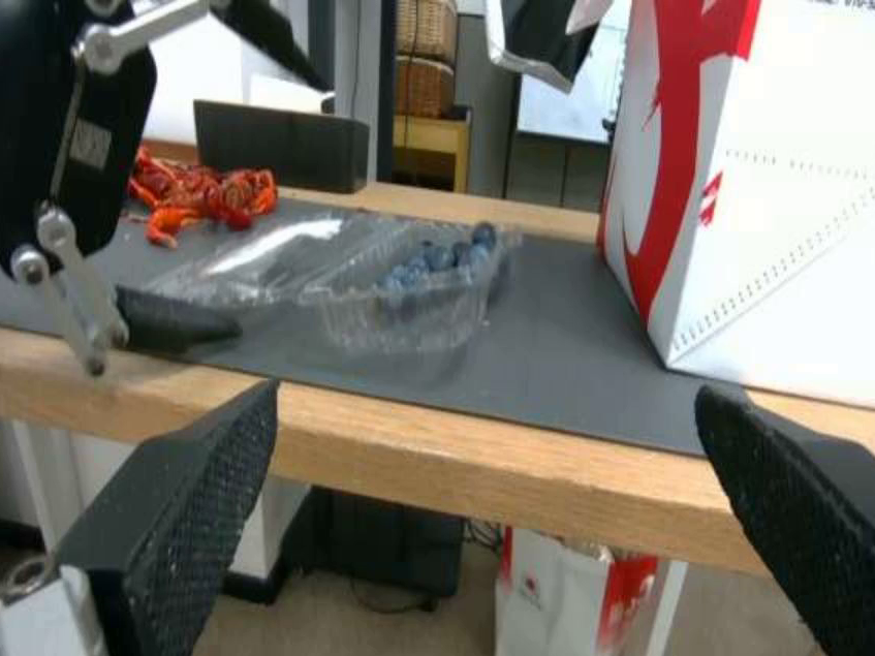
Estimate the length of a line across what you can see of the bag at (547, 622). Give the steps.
Real span ≈ 24.9 cm
Edges: (496, 611), (622, 638)
Span in pixels = sqrt((622 - 496)^2 + (638 - 611)^2) = 129 px
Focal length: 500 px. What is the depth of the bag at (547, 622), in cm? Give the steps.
Distance = focal length * real span / span in pixels = 500 * 24.9 / 129 = 96.5 cm
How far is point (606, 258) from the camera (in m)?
0.500
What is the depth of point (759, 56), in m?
0.250
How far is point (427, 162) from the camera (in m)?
2.459
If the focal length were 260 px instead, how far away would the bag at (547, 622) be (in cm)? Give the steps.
Distance = focal length * real span / span in pixels = 260 * 24.9 / 129 = 50.2 cm
